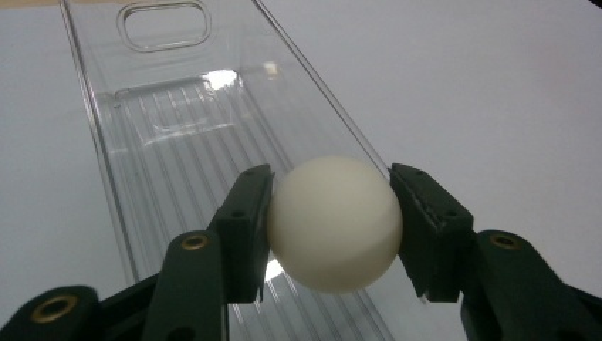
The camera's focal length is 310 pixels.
- Measure how much further back the spot at (145,91) is relative to the spot at (132,293).
1) 8.4cm
2) 16.2cm
- 2
- Measure how much further back the spot at (564,23) is relative to the spot at (29,63).
1) 37.4cm
2) 140.7cm
3) 72.6cm
4) 19.3cm
- 4
- Measure how much further back the spot at (294,16) is relative to the spot at (217,43).
1) 4.6cm
2) 2.7cm
- 1
- How much distance separates the camera from the spot at (148,208)?
1) 17.8cm
2) 26.1cm
- 1
- From the spot at (564,23), how far is the spot at (145,91)?
1) 52.8cm
2) 24.5cm
3) 5.3cm
4) 11.3cm
- 1
